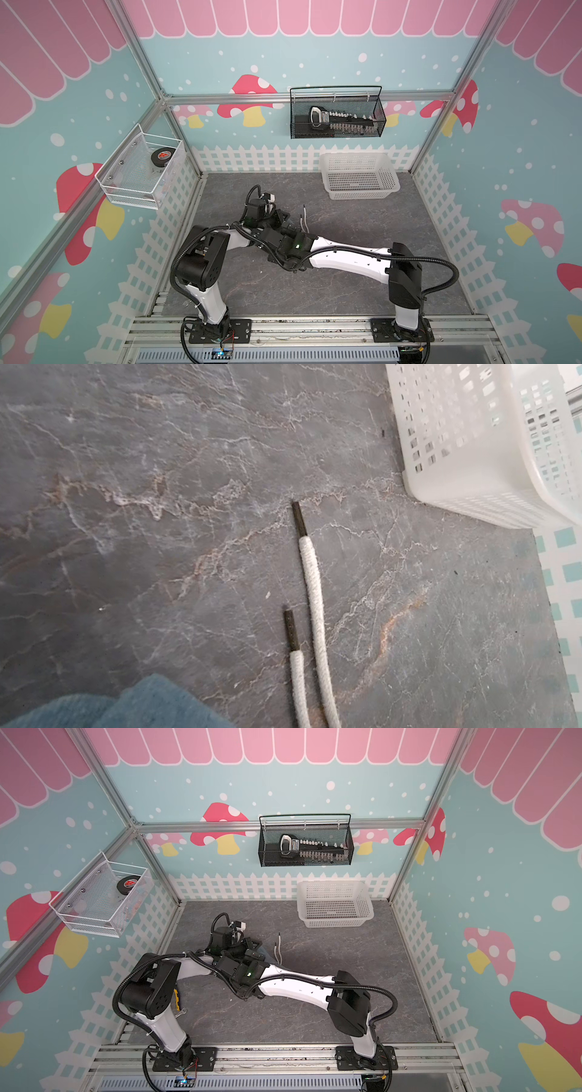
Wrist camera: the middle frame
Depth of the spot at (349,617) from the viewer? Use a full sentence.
The spot at (349,617) appears at a camera distance of 21.3 cm.
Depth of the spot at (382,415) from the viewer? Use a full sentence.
The spot at (382,415) appears at a camera distance of 30.0 cm.
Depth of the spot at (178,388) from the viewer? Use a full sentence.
The spot at (178,388) appears at a camera distance of 18.1 cm.
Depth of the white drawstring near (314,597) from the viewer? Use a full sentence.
The white drawstring near (314,597) appears at a camera distance of 19.5 cm.
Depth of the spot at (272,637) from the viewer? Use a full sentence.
The spot at (272,637) appears at a camera distance of 17.4 cm.
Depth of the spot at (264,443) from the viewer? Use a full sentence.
The spot at (264,443) appears at a camera distance of 20.7 cm.
